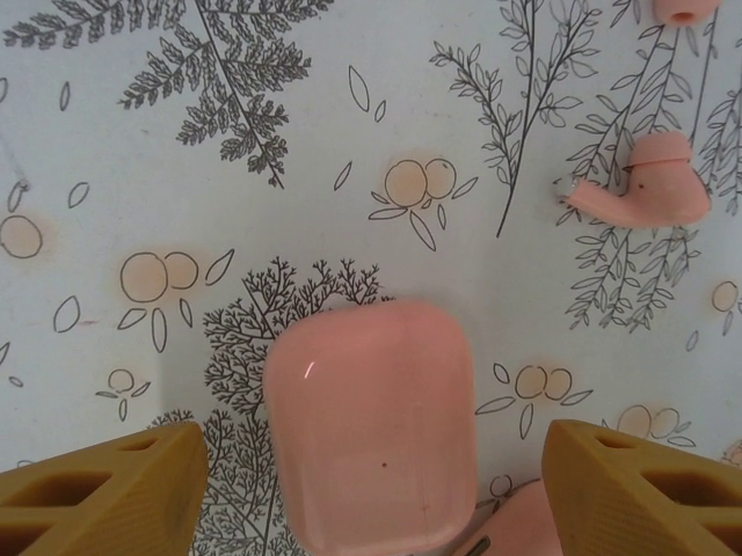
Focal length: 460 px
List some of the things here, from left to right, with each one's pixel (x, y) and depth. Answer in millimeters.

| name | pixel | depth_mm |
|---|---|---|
| pink plastic object | [371, 409] | 91 |
| pink plastic object | [524, 526] | 113 |
| pink plastic object | [664, 190] | 100 |

